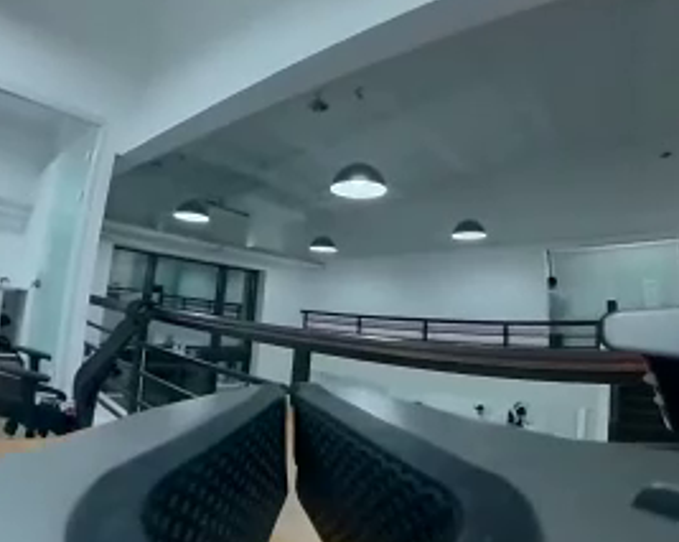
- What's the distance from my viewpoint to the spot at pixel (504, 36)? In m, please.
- roughly 2.759 m
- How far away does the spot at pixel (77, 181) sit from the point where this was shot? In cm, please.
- roughly 265.1 cm
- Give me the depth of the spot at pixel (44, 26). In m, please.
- roughly 2.118 m
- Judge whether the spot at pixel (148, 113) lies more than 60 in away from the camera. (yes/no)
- yes
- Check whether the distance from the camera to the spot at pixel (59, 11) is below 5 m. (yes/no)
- yes
